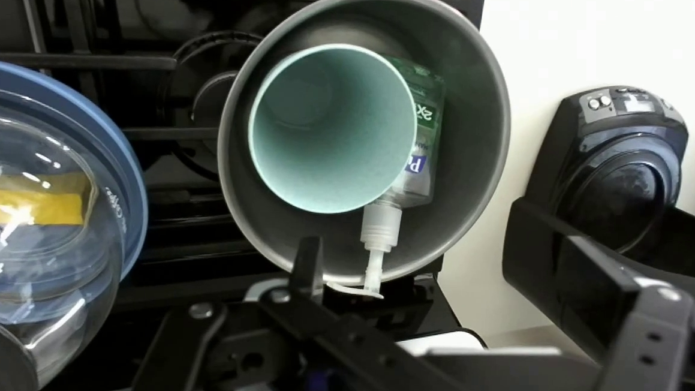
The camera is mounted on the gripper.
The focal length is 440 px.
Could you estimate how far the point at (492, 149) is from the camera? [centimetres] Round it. 32 cm.
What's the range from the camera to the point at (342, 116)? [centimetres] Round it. 33 cm.
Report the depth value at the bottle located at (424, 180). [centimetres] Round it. 32 cm.
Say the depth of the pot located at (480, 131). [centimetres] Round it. 32 cm.
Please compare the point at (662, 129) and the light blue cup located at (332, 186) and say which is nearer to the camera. The light blue cup located at (332, 186).
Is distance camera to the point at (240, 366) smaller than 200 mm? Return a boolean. True
